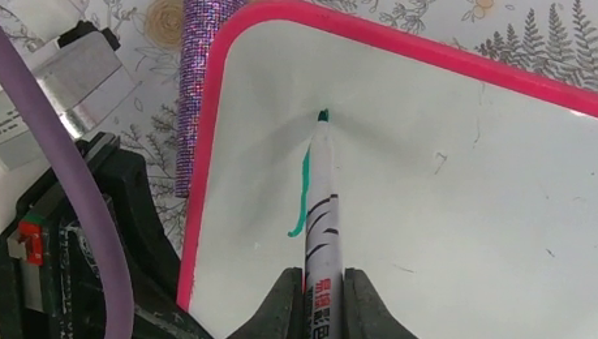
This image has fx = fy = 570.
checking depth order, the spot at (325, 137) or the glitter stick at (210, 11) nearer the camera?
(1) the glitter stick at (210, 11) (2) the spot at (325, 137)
2
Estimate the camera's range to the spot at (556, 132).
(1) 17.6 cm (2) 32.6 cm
1
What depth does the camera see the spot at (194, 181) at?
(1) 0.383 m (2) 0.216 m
2
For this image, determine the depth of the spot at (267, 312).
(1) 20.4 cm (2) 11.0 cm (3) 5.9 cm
2
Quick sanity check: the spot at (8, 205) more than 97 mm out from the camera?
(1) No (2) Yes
2
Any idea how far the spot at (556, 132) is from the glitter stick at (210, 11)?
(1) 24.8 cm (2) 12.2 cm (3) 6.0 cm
1
